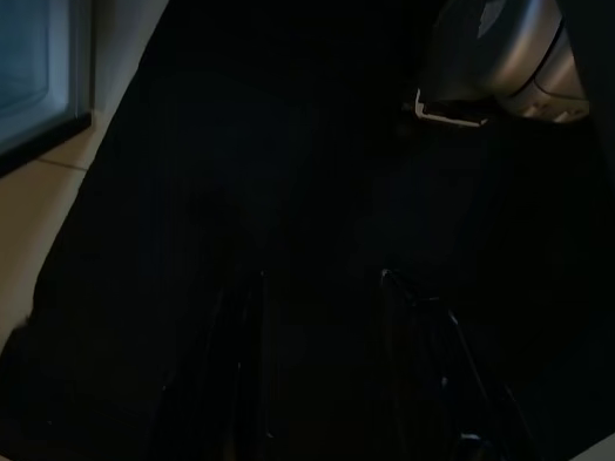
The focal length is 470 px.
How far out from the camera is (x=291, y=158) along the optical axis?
596 millimetres

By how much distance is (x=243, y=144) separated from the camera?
1.919 ft

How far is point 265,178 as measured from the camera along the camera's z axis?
607 mm

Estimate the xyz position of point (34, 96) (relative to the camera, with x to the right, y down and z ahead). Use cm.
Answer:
(-28.2, -13.9, 47.3)

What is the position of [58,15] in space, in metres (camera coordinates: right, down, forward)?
(-0.255, -0.220, 0.468)

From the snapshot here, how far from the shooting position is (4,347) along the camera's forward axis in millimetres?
755

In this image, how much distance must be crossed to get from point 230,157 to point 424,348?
1.755 feet

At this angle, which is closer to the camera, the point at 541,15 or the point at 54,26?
the point at 541,15

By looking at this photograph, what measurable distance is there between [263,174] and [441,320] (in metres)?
0.534

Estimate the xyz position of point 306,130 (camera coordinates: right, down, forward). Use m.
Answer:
(-0.001, -0.122, 0.579)

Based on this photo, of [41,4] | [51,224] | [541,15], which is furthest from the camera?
[51,224]

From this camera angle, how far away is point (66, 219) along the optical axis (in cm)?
63.2

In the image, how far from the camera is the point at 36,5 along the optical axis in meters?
0.447

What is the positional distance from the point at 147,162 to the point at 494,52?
44.7 cm

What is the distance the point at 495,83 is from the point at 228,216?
41.6cm

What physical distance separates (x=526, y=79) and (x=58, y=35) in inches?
17.76

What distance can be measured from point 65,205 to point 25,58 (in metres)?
0.223

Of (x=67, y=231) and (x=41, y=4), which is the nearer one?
(x=41, y=4)

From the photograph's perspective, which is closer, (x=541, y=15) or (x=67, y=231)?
(x=541, y=15)

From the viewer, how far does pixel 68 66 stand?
500 millimetres

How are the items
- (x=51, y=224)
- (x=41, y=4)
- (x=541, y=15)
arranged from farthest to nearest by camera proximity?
(x=51, y=224) > (x=41, y=4) > (x=541, y=15)

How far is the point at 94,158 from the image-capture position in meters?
0.593

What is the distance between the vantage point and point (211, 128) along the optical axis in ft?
1.887
